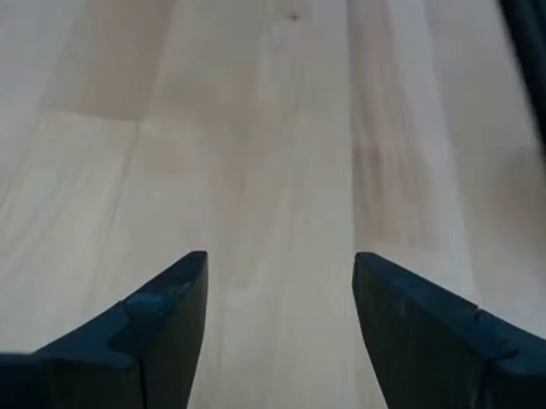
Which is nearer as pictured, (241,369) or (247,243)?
(241,369)

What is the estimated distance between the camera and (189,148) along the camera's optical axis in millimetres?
181

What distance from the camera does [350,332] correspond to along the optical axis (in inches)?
6.14

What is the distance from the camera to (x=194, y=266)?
93mm

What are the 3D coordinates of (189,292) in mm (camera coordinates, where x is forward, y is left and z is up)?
(82, 16, -17)

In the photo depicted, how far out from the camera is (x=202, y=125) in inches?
7.40

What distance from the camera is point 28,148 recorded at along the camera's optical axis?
167 millimetres

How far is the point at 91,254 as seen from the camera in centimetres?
15.1

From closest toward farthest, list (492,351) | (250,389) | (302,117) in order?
(492,351)
(250,389)
(302,117)

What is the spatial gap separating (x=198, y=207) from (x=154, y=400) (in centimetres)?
11.0

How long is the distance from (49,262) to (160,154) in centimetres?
6.1

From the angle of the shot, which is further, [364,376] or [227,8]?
[227,8]

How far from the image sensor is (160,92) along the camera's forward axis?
192mm

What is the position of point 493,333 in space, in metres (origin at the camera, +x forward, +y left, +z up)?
(0.070, -0.034, -0.020)

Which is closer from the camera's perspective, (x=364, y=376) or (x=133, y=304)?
(x=133, y=304)

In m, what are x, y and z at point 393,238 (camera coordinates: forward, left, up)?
(0.178, -0.048, -0.014)

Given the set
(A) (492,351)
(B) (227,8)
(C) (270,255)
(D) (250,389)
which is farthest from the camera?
(B) (227,8)

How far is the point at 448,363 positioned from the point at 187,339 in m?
0.047

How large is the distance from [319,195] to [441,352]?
11.7cm

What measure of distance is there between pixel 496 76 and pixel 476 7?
0.188ft

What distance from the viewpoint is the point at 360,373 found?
0.150 meters

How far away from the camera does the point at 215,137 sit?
0.186 meters
